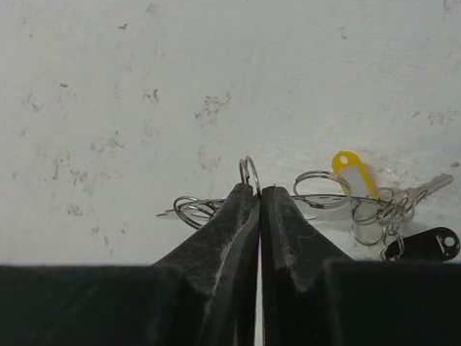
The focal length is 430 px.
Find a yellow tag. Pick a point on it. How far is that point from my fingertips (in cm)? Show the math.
Where the fingertips would meet: pixel (259, 193), depth ≈ 14.9 cm
Yellow tag: pixel (347, 164), depth ≈ 31.8 cm
Forward = object depth - fingertip depth = 31.8 - 14.9 = 16.9 cm
Right of the fingertips ≈ 6.3 cm
Down from the fingertips ≈ -0.1 cm
Straight-line distance = √(forward² + right² + down²) = √(16.9² + 6.3² + (-0.1)²) = 18.0 cm
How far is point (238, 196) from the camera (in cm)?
12.7
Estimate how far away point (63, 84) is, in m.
0.457
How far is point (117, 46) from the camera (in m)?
0.440
